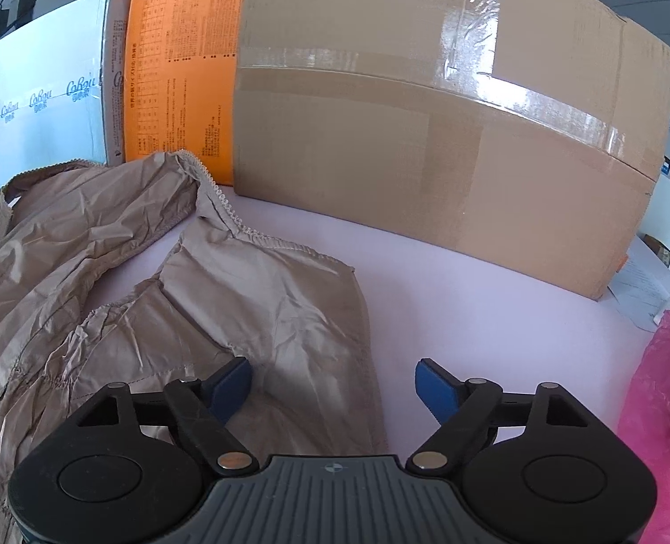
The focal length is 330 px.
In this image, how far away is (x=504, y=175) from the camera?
0.245 metres

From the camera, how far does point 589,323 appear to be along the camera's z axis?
23.0cm

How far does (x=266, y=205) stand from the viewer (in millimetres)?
335

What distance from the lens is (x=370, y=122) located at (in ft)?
0.862

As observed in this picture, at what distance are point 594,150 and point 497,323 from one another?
0.172m

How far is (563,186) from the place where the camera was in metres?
0.228

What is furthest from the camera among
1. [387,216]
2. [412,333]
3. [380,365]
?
[387,216]

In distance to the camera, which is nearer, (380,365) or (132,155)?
(380,365)

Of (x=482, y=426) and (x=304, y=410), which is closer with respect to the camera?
(x=482, y=426)

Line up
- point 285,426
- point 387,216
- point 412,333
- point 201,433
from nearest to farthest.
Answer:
point 201,433
point 285,426
point 412,333
point 387,216

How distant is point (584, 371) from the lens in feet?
0.598

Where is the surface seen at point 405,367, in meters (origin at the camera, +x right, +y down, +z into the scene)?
(0.040, 0.054, 0.180)

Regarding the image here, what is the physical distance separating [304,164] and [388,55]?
130mm

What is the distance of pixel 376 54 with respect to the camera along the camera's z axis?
0.229m

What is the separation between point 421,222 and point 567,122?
16.4cm

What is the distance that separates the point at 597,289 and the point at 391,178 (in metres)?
0.235

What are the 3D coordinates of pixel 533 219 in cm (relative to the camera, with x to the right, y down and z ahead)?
(17.5, -4.7, 25.3)

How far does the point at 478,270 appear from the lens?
0.278 metres

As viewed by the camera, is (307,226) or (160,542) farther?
(307,226)

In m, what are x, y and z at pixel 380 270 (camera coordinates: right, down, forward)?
(0.036, -0.001, 0.260)

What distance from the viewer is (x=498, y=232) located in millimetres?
274

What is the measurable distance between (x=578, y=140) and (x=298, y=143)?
0.824ft

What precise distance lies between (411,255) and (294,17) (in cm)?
24.1
